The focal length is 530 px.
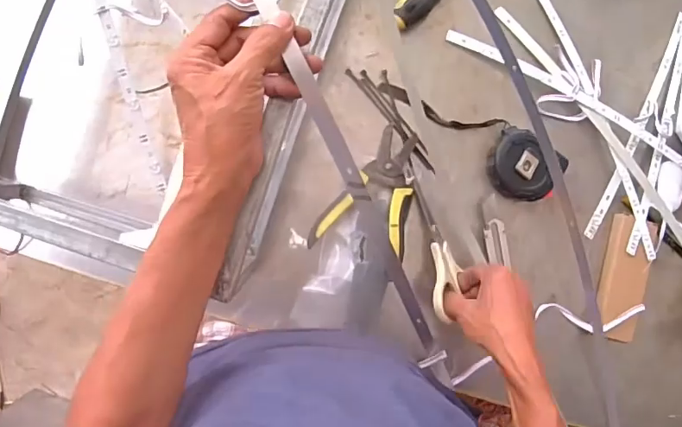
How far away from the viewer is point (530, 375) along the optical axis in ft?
1.420

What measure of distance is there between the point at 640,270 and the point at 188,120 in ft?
1.831

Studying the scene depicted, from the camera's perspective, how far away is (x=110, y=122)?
22.43 inches

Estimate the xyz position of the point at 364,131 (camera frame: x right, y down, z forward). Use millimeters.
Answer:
(28, -94, 602)

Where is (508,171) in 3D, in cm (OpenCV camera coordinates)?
(18.6, -5.1, 57.3)

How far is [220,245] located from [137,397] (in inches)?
4.65

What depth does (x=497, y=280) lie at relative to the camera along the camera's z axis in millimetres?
504

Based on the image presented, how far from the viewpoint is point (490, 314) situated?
0.475 m

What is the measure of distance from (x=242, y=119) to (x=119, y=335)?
0.162 metres

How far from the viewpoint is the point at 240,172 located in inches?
13.60

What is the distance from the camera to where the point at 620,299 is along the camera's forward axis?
598 mm

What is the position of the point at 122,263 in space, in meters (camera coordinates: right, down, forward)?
(-0.168, 0.034, 0.384)

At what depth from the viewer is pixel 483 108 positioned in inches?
23.95

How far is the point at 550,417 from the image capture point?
0.416 metres

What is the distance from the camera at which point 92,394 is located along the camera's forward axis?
316mm

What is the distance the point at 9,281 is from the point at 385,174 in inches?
48.39
